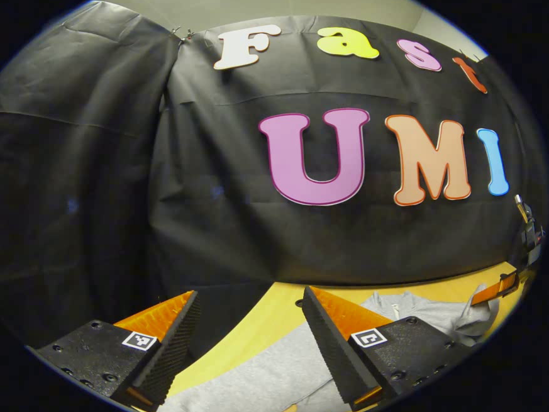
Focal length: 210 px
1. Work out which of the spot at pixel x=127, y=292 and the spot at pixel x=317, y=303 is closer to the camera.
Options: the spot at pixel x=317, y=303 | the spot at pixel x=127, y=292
the spot at pixel x=317, y=303
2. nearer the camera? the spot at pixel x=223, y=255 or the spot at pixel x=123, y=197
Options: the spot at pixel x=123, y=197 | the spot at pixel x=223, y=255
the spot at pixel x=123, y=197
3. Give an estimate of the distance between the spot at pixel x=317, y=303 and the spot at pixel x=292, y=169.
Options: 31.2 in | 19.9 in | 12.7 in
19.9 in
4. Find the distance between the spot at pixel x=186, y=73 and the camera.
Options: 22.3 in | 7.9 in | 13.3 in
22.3 in
